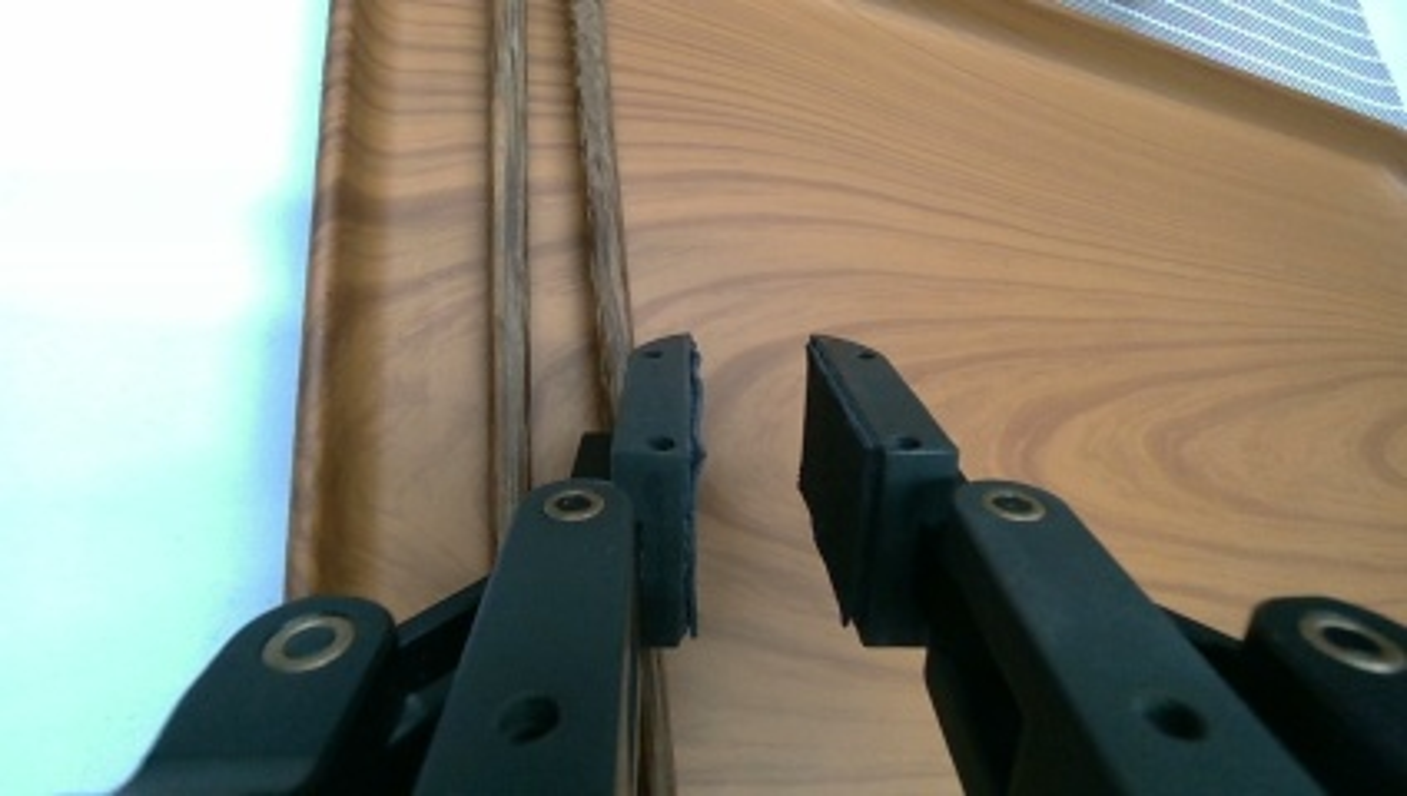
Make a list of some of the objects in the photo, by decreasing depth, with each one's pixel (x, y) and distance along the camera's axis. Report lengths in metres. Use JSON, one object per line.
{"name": "brown wooden tray", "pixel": [1163, 293], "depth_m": 0.189}
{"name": "brown wooden chopstick", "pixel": [598, 147], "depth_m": 0.130}
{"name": "brown wooden chopstick", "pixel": [509, 131], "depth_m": 0.122}

